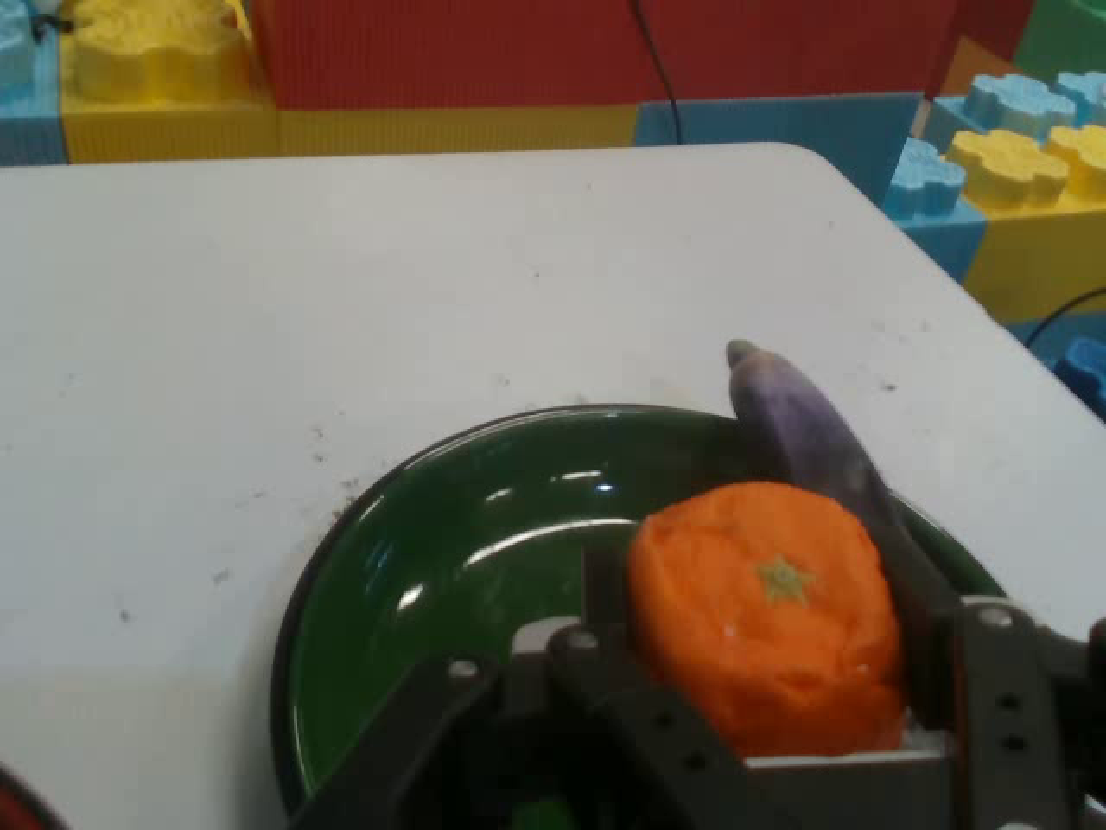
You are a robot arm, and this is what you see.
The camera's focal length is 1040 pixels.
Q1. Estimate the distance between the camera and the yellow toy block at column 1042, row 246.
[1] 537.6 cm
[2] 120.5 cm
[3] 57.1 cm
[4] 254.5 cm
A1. 2

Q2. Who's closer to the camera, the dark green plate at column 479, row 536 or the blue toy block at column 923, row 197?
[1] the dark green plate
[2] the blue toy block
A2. 1

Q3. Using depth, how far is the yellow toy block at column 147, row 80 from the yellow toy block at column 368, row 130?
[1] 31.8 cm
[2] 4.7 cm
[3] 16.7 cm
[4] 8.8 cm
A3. 3

